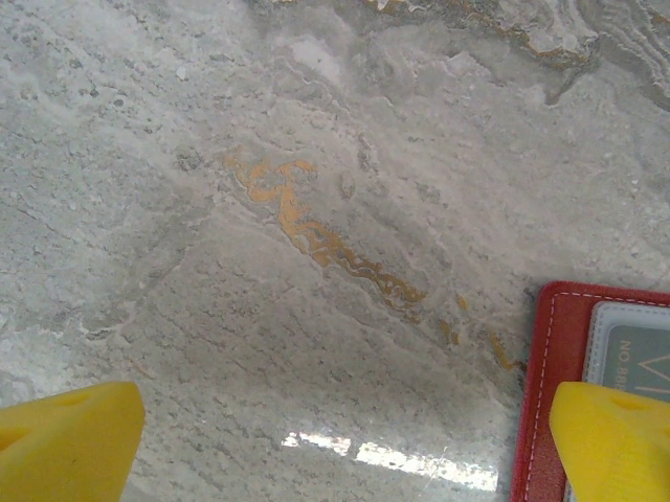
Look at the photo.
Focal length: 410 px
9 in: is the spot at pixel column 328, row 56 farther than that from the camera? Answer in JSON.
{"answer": false}
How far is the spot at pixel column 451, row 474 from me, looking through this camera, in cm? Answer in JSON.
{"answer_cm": 12.1}
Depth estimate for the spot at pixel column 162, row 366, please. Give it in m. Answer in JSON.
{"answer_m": 0.124}
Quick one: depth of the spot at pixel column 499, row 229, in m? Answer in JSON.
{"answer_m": 0.118}
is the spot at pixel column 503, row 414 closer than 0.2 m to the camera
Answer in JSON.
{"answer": true}
